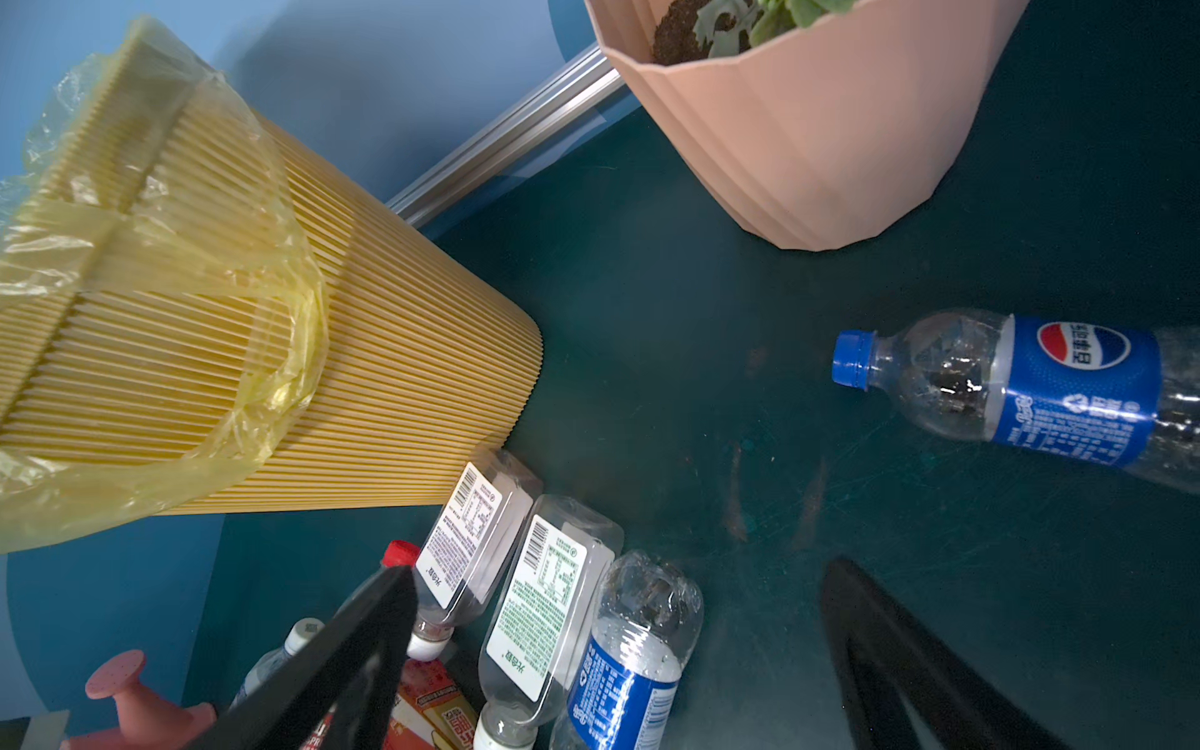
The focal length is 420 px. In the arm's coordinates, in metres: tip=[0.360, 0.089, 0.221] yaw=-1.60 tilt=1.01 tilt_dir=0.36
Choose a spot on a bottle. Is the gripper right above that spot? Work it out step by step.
Bottle: pixel (647, 623)
Where the gripper would land: (777, 559)
Error right in the image ~ -0.064 m
Error up in the image ~ -0.029 m
Image right, in the arm's axes = (cos(yaw), sin(yaw)) = (cos(-1.60), sin(-1.60)) = (-0.029, -1.000)
Image up, in the arm's axes = (-sin(yaw), cos(yaw)) = (1.000, -0.029)
Move = error right * image right + error up * image up = -0.064 * (-0.029, -1.000) + (-0.029) * (1.000, -0.029) = (-0.027, 0.065) m
Target = tip + move = (0.360, 0.089) + (-0.027, 0.065) = (0.333, 0.154) m
Length of the move = sqrt((-0.027)**2 + 0.065**2) = 0.070 m
Lined up (within 0.02 m)? 0.070 >= 0.02, so no
